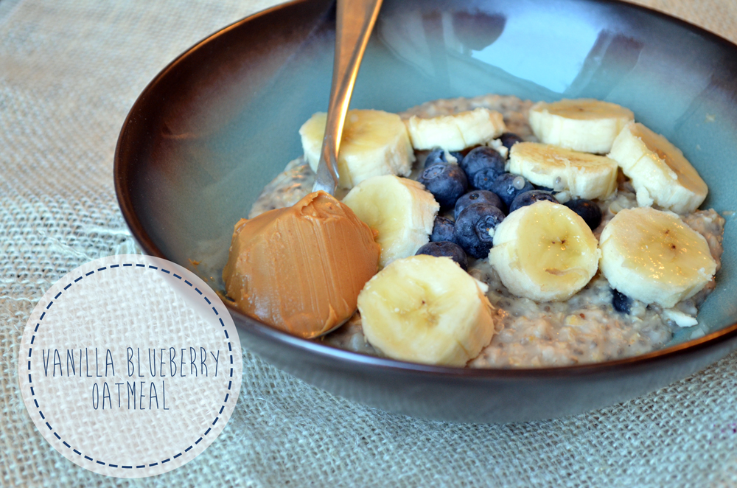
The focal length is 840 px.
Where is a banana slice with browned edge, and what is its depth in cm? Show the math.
Location: (655, 256)
Edges: (601, 236), (711, 278)
Span in the image = sqrt((711 - 601)^2 + (278 - 236)^2) = 118 px
True span: about 3.2 cm
Distance = focal length * true span / span in the image = 840 * 3.2 / 118 = 22.8 cm
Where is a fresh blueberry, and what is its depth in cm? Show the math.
Location: (477, 228)
Edges: (466, 253), (487, 203)
Span in the image = sqrt((487 - 466)^2 + (253 - 203)^2) = 54 px
True span: about 1.5 cm
Distance = focal length * true span / span in the image = 840 * 1.5 / 54 = 23.3 cm
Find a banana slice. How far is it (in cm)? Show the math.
Location: (426, 312)
Edges: (358, 297), (492, 326)
Span in the image = sqrt((492 - 358)^2 + (326 - 297)^2) = 137 px
True span: about 3.4 cm
Distance = focal length * true span / span in the image = 840 * 3.4 / 137 = 20.8 cm
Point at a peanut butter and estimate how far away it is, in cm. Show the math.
Location: (301, 265)
Edges: (227, 292), (373, 239)
Span in the image = sqrt((373 - 227)^2 + (292 - 239)^2) = 155 px
True span: about 4.1 cm
Distance = focal length * true span / span in the image = 840 * 4.1 / 155 = 22.2 cm
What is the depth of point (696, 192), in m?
0.249
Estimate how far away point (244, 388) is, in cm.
22.8
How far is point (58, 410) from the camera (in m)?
0.221
